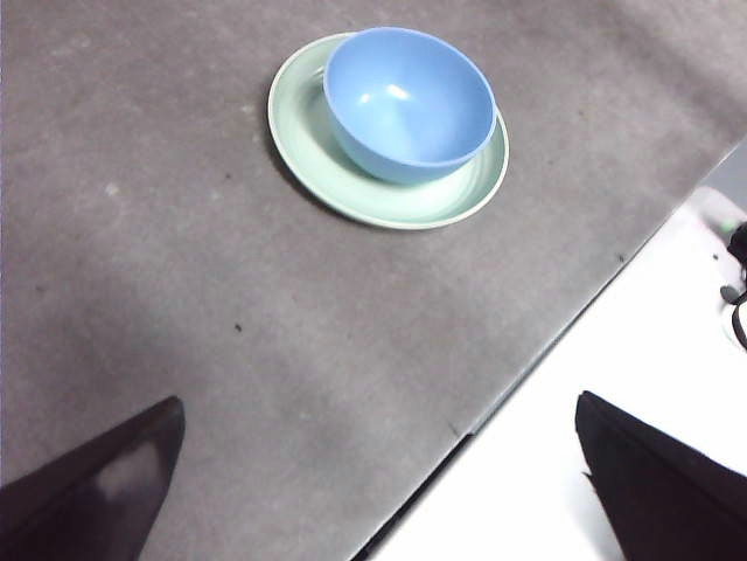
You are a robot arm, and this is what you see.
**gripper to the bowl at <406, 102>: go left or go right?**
Right.

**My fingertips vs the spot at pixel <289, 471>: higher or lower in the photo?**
Higher.

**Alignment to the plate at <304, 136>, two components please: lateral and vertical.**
0.064m to the left; 0.031m up.

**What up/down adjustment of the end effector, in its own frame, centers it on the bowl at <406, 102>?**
0.055m up.

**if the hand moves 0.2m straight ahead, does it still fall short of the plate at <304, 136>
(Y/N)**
Y.

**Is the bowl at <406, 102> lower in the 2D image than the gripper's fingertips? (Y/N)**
N.

